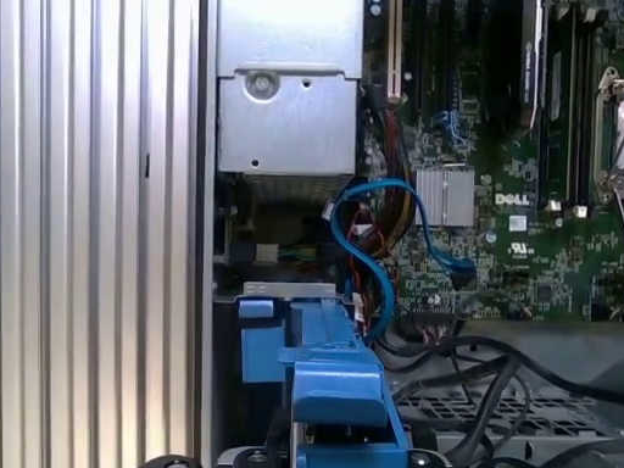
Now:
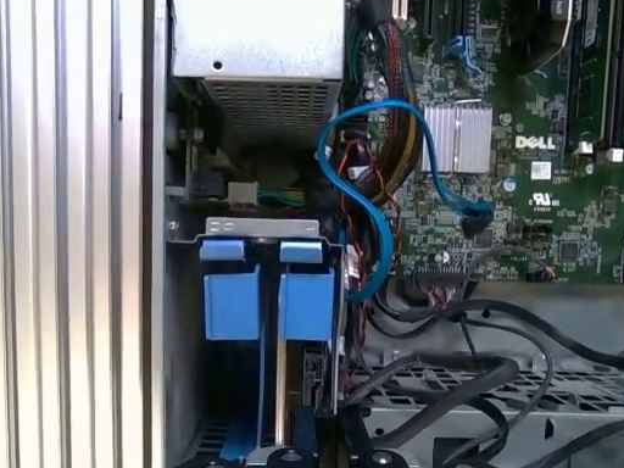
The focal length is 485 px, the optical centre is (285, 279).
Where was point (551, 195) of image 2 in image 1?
[527, 244]
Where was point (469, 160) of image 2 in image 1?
[456, 215]
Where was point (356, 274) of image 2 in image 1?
[361, 319]
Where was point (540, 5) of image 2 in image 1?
[511, 93]
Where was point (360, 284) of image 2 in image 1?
[365, 328]
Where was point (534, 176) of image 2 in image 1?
[512, 228]
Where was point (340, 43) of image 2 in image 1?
[352, 145]
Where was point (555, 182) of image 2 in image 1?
[530, 233]
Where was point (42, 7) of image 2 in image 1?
[79, 81]
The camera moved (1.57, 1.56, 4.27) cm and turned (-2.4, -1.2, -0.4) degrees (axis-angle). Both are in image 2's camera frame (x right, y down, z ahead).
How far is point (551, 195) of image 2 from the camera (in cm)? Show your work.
Same point in image 1: (527, 244)
Lens distortion: small
Corrected for the turn = (527, 244) rotated by (2.4, 1.2, 0.4) degrees = (541, 225)
Disparity in y = 225 - 195 = 30 px
Pixels from centre = 225 - 279 = -54 px
Depth = (focal length * move down - pixels from centre * move ahead) / disparity = (485 * 1.56 - (-54) * 4.27) / 30 = (756.6 - (-230.58)) / 30 = 987.18 / 30 = 32.9 cm
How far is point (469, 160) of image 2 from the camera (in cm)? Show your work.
Same point in image 1: (456, 215)
Lens distortion: small
Corrected for the turn = (456, 215) rotated by (2.4, 1.2, 0.4) degrees = (469, 195)
Disparity in y = 195 - 160 = 35 px
Pixels from centre = 195 - 279 = -84 px
Depth = (focal length * move down - pixels from centre * move ahead) / disparity = (485 * 1.56 - (-84) * 4.27) / 35 = (756.6 - (-358.68)) / 35 = 1115.28 / 35 = 31.9 cm
